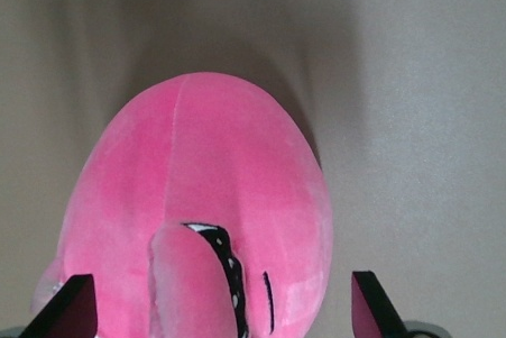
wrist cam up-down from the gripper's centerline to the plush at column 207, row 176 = 33 mm up
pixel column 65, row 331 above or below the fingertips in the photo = below
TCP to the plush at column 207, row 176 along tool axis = 29 mm
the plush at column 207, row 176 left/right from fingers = 9 mm to the left
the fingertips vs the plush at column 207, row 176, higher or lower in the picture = lower
